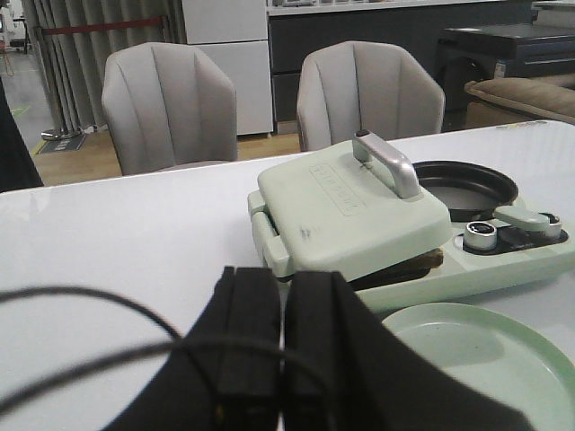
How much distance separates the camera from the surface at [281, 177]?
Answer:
The surface at [281, 177] sits about 58.3 cm away.
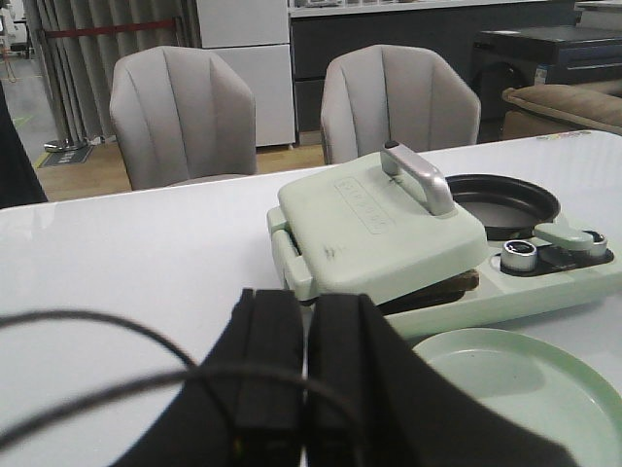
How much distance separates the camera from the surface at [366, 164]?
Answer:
The surface at [366, 164] sits about 60.5 cm away.
